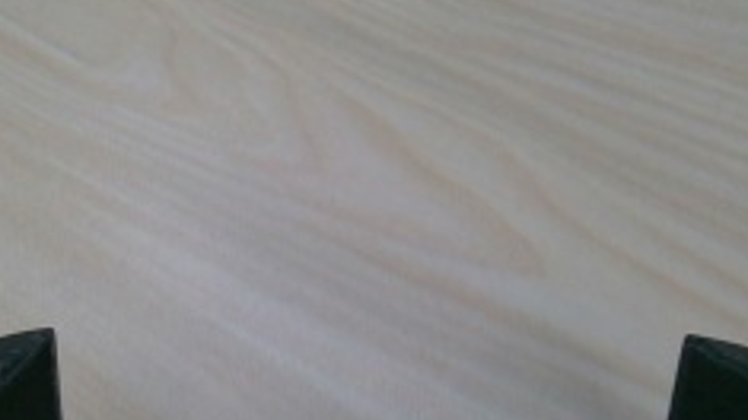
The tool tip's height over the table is 1 in.
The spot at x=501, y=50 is 0 in above the table.
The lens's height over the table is 5 in.
